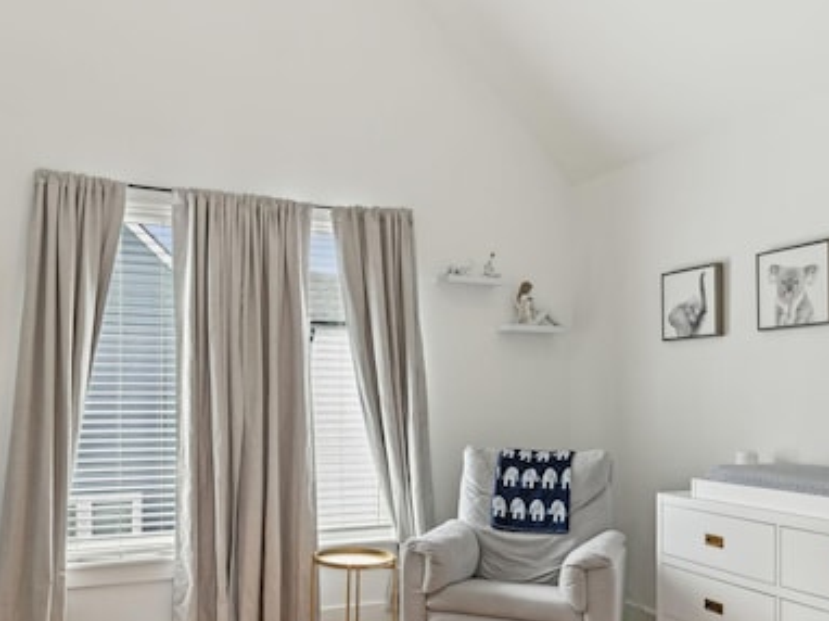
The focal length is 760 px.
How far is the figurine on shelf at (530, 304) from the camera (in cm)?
405.5
